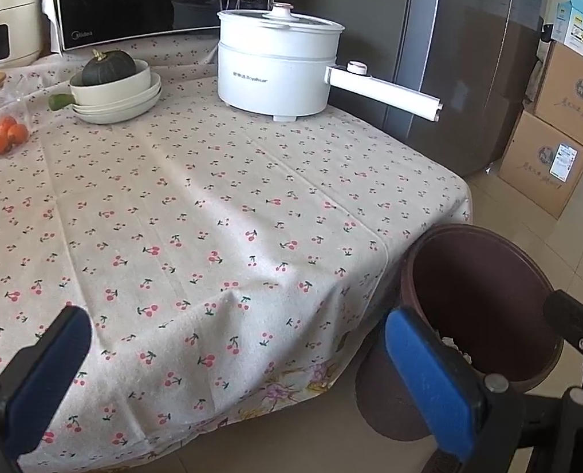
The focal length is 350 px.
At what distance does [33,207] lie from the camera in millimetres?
352

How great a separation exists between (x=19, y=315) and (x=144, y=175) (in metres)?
0.253

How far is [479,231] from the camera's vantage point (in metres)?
0.483

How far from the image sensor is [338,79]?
57.2cm

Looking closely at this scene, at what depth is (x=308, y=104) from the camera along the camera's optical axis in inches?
23.75

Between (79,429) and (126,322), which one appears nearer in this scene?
(79,429)

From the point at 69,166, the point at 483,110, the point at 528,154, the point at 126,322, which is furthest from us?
the point at 528,154

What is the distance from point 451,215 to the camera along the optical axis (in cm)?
49.5

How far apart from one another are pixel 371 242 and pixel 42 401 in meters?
0.347

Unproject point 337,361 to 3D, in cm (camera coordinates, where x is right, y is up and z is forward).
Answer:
(6.6, -16.9, 45.5)

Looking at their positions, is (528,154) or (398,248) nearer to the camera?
(398,248)

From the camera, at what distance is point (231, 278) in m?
0.333

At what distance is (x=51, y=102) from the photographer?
0.458 m

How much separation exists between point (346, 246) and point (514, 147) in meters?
1.176

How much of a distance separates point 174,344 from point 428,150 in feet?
2.528

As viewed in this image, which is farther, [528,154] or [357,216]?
[528,154]

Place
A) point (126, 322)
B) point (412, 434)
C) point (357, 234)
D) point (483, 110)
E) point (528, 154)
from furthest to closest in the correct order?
point (528, 154), point (483, 110), point (412, 434), point (357, 234), point (126, 322)

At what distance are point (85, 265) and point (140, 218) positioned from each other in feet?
0.291

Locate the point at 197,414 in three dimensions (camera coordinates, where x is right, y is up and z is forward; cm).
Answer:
(-8.0, -16.5, 28.5)

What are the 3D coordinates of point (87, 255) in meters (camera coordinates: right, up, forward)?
(-0.207, -0.023, 0.319)

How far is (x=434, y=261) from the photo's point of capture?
49.7 centimetres

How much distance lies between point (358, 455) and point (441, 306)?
28.6cm

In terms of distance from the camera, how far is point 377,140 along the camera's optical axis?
0.601 m
